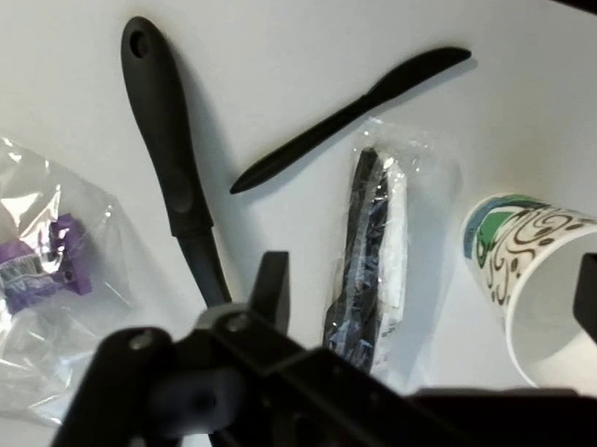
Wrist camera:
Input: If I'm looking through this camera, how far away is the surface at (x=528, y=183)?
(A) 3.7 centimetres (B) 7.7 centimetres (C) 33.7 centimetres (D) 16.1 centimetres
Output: C
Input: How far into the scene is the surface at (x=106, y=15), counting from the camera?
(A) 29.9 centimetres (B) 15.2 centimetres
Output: A
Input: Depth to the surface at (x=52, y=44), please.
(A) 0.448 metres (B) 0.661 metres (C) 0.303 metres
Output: C
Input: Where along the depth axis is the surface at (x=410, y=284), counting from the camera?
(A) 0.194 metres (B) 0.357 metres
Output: B
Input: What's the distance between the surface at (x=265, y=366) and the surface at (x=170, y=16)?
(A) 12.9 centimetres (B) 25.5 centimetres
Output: B
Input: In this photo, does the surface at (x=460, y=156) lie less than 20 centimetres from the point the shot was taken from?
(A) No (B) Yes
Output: A
